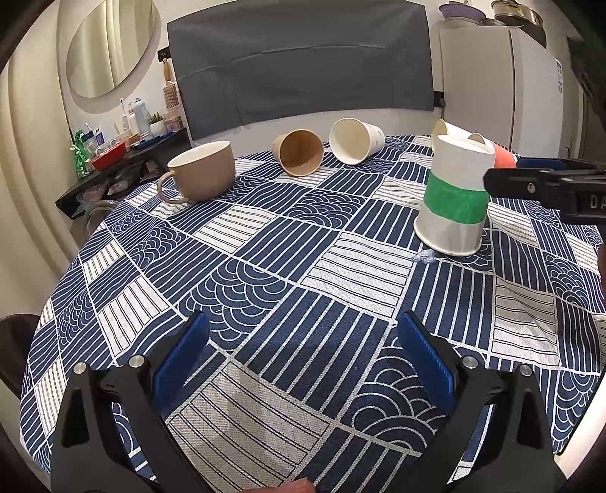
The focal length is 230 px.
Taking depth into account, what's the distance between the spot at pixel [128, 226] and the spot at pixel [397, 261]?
Approximately 38.4 centimetres.
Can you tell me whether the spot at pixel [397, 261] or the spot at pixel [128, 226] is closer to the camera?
The spot at pixel [397, 261].
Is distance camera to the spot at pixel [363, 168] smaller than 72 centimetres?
yes
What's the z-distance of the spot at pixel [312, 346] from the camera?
Somewhere near 13.3 centimetres.
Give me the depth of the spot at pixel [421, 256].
Close to 18.0 centimetres.
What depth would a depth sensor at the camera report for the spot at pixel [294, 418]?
9.9 centimetres or so.
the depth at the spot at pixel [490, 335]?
About 11.2 centimetres.
